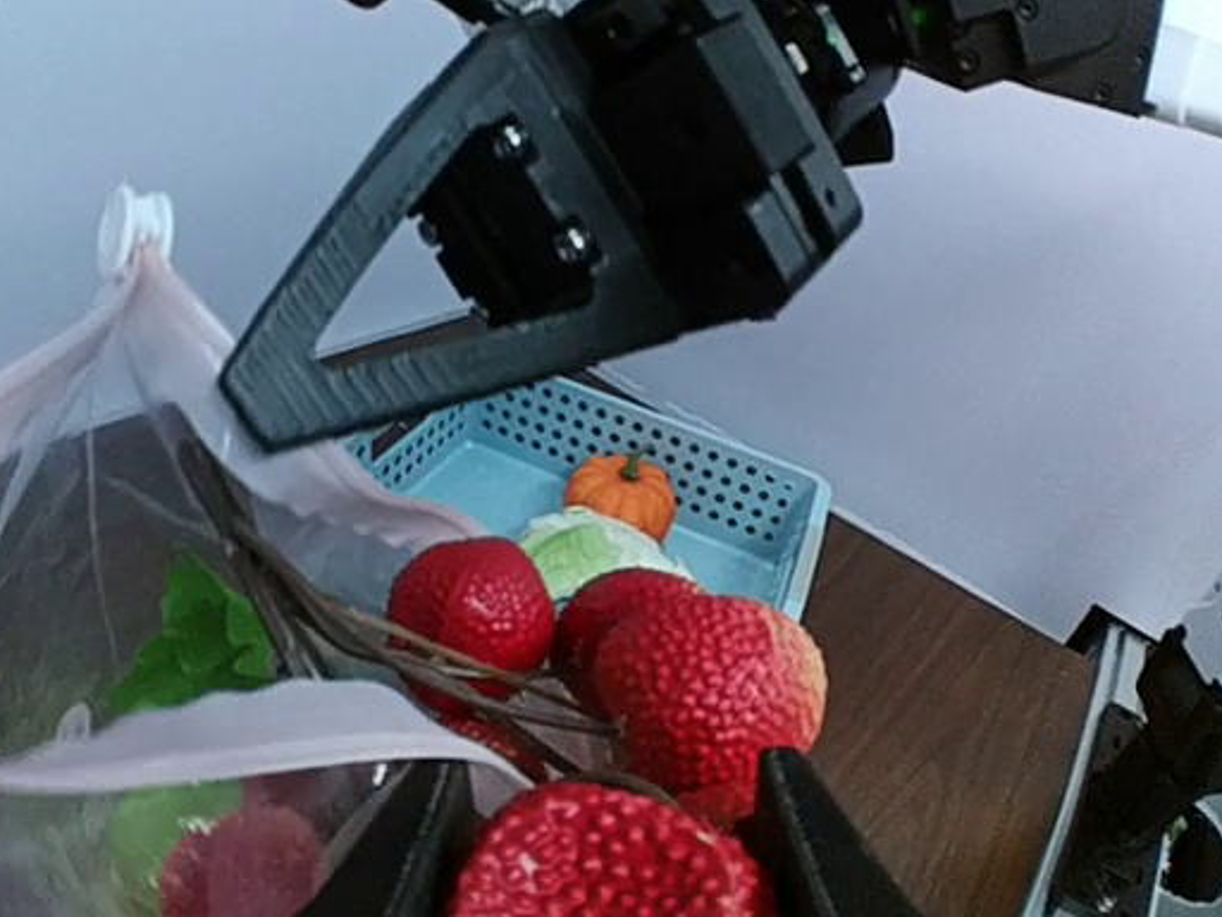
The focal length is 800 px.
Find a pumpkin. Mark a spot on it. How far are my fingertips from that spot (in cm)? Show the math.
Where the fingertips would meet: at (611, 784), depth ≈ 9.3 cm
Pumpkin: at (624, 488), depth ≈ 54.4 cm
Forward = object depth - fingertip depth = 54.4 - 9.3 = 45.1 cm
Right of the fingertips ≈ 1.3 cm
Down from the fingertips ≈ 2.8 cm
Total distance = sqrt(forward^2 + right^2 + down^2) = sqrt(45.1^2 + 1.3^2 + 2.8^2) = 45.2 cm
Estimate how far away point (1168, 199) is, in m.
0.493
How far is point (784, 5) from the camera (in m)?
0.178
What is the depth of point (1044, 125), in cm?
53.5
